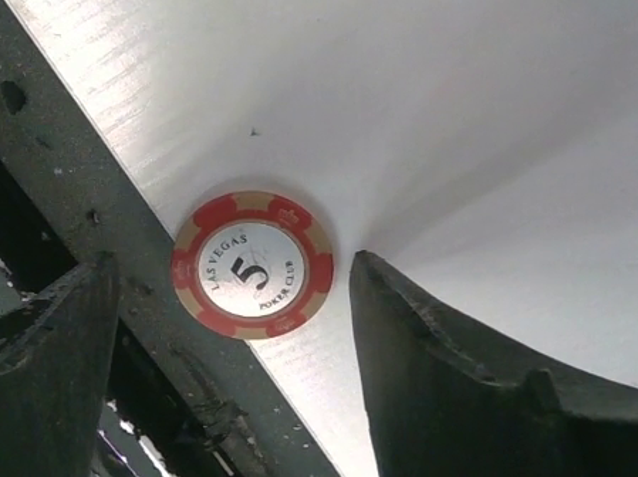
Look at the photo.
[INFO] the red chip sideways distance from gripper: 5 millimeters right
